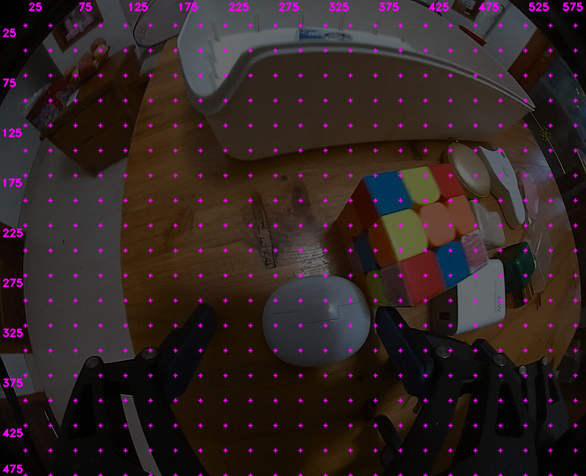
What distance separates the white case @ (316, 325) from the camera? 9.7 cm
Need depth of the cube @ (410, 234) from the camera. 7.6 cm
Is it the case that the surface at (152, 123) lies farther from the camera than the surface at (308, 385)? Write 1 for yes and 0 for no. 1
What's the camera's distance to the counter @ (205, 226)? 12.8 cm
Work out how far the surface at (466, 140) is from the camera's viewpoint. 16.3 cm
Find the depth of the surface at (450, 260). 7.5 cm
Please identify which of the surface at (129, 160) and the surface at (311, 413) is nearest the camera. the surface at (311, 413)
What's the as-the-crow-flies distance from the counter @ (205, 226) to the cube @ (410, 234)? 11.0 cm
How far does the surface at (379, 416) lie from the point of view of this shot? 10.1 cm
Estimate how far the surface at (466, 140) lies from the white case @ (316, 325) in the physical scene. 23.1 cm
